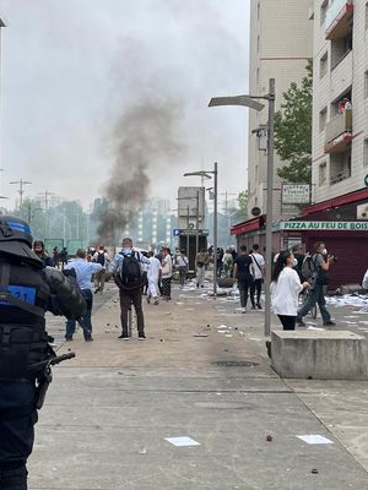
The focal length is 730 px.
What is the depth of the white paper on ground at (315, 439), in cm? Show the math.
Endpoints: (296, 437), (333, 442)
True size: about 31.0 cm
Size in the image = sqrt((333 - 296)^2 + (442 - 437)^2) = 37 px
Depth = focal length * true size / size in the image = 730 * 31.0 / 37 = 611.6 cm
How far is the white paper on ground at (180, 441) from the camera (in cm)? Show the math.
Endpoints: (167, 441), (198, 441)
True size: about 25.4 cm
Size in the image = 198 - 167 = 31 px
Depth = focal length * true size / size in the image = 730 * 25.4 / 31 = 598.1 cm
